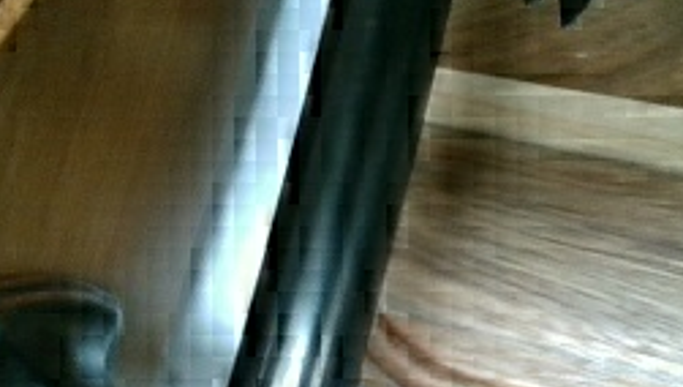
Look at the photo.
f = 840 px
pixel x=613, y=159 distance to camera: 8 in.
distance camera to pixel x=635, y=132: 8 in.
measured depth of pixel x=404, y=254: 8 in.
camera depth of pixel x=556, y=17: 8 in.
pixel x=583, y=178 distance from lens: 8 in.
